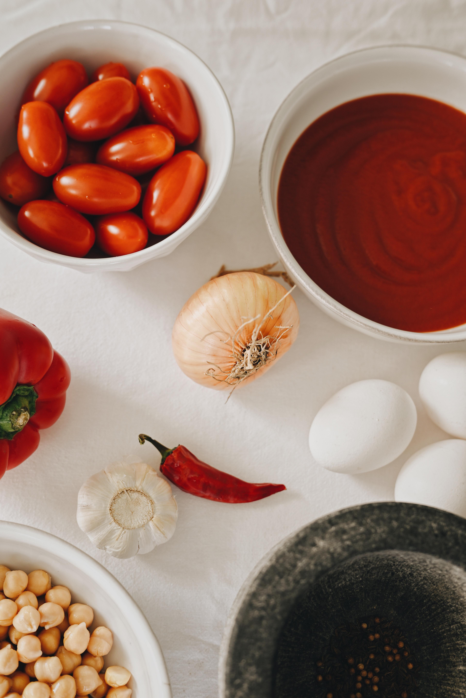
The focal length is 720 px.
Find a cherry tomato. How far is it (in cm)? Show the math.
Location: (96, 189)
Edge pixels: (53, 182), (139, 195)
Size in the image = √((139 - 53)² + (195 - 182)²) = 87 px
True size ≈ 4.2 cm
Depth = focal length × true size / size in the image = 720 × 4.2 / 87 = 34.8 cm
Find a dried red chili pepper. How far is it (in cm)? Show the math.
Location: (207, 477)
Edge pixels: (139, 440), (280, 491)
Size in the image = √((280 - 139)² + (491 - 440)²) = 150 px
True size ≈ 7.8 cm
Depth = focal length × true size / size in the image = 720 × 7.8 / 150 = 37.4 cm
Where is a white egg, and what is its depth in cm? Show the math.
Location: (363, 427)
Edge pixels: (313, 455), (411, 399)
Size in the image = √((411 - 313)² + (455 - 399)²) = 113 px
True size ≈ 5.8 cm
Depth = focal length × true size / size in the image = 720 × 5.8 / 113 = 37.0 cm
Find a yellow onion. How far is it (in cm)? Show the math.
Location: (234, 330)
Edge pixels: (179, 366), (289, 291)
Size in the image = √((289 - 179)² + (366 - 291)²) = 133 px
True size ≈ 6.8 cm
Depth = focal length × true size / size in the image = 720 × 6.8 / 133 = 36.8 cm
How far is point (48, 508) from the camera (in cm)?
37.5
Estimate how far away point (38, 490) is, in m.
0.38
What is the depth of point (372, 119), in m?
0.40
